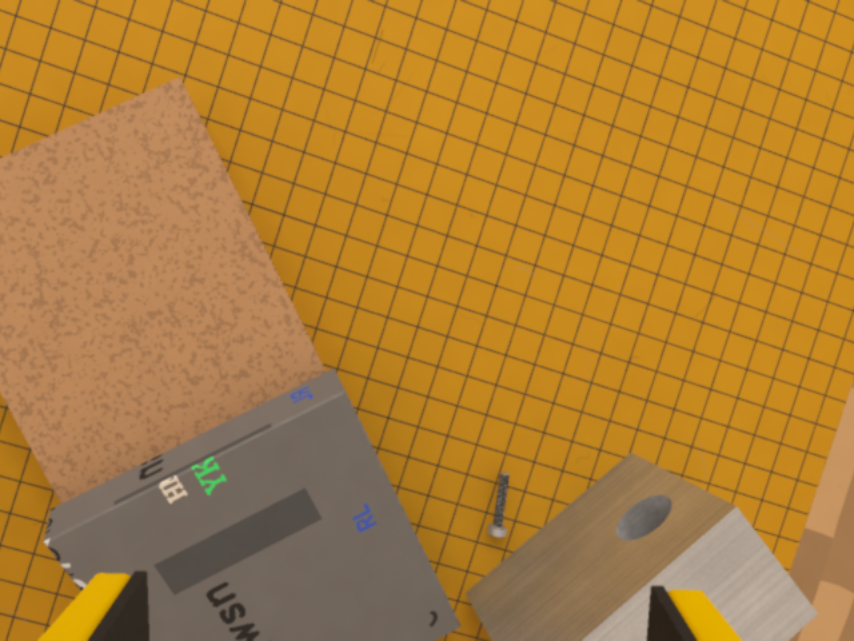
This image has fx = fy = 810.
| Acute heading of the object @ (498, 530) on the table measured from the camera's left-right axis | 82 deg |
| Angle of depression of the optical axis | 79 deg |
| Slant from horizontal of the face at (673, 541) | 90 deg |
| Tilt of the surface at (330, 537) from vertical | 72 deg |
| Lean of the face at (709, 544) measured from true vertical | 90 deg |
